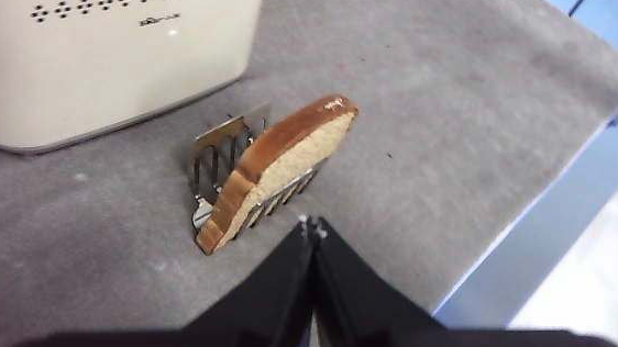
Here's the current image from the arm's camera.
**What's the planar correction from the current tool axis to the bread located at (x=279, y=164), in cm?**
2.1 cm to the left, 5.9 cm down

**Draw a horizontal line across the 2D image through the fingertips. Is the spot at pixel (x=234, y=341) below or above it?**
below

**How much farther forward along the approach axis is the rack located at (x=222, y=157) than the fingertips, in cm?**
29.6 cm

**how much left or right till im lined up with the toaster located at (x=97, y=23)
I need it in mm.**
143 mm to the left

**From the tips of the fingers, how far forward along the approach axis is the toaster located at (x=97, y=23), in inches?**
8.7 in

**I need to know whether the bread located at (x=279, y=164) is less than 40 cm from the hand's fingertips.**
yes

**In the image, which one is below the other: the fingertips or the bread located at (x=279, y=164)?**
the fingertips

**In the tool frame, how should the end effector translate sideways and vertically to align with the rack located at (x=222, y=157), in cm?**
8.1 cm to the left, 10.5 cm down

